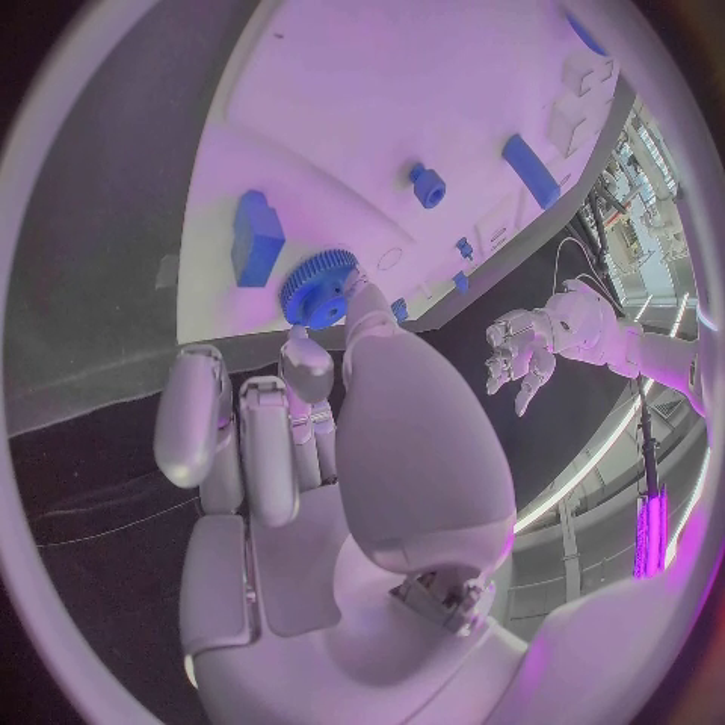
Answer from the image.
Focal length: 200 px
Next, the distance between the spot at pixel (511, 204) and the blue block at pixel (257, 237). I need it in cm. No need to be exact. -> 25 cm.
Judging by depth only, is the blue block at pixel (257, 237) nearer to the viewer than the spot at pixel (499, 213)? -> Yes.
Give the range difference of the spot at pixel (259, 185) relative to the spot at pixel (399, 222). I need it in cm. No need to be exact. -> -5 cm.
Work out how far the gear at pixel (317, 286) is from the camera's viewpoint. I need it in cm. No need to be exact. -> 12 cm.
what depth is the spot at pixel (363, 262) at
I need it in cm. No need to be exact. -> 15 cm.
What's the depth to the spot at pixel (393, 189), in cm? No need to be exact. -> 9 cm.
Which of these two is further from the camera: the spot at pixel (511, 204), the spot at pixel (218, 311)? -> The spot at pixel (511, 204).
